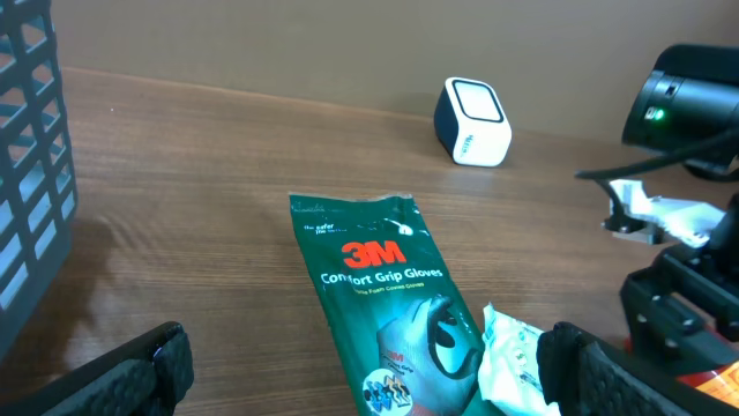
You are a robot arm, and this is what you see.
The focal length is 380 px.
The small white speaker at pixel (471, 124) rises 8.5 cm from the table.
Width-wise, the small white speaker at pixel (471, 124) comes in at 10.9 cm.
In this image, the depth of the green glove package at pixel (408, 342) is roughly 27.1 cm.
